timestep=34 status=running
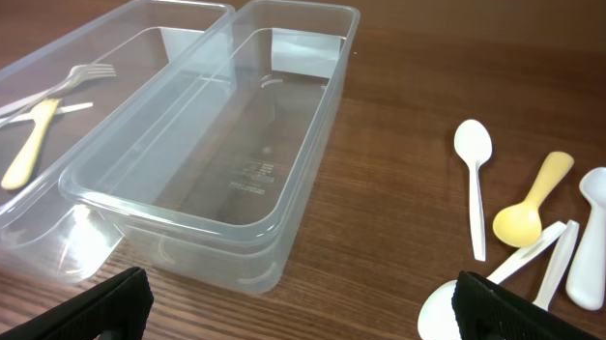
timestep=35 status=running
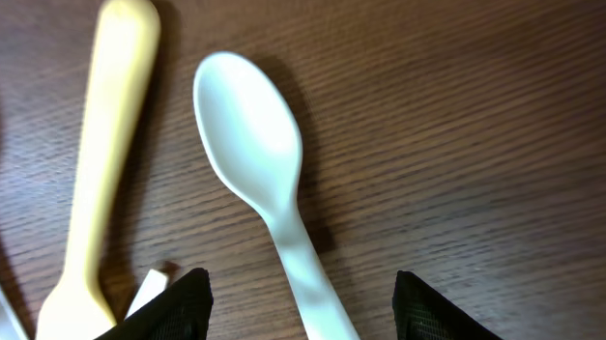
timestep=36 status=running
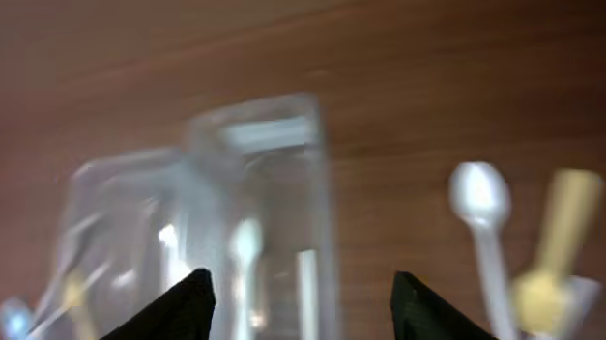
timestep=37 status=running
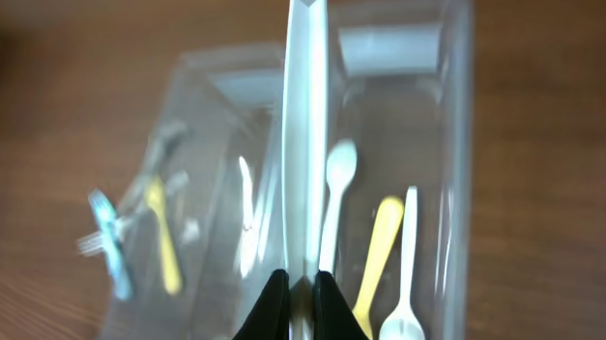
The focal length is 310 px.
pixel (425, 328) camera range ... 0.260 meters
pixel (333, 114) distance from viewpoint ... 0.349 meters
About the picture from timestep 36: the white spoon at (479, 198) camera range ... 0.310 meters
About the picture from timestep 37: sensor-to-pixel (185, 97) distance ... 0.443 meters
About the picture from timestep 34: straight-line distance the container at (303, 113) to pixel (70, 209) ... 0.252 meters
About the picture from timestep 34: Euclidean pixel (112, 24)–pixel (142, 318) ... 0.353 meters
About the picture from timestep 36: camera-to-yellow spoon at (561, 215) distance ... 0.293 meters
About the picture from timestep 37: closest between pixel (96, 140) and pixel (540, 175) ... Pixel (540, 175)
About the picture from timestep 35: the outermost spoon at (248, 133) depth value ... 0.113 meters
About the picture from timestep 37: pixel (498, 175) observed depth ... 0.276 meters
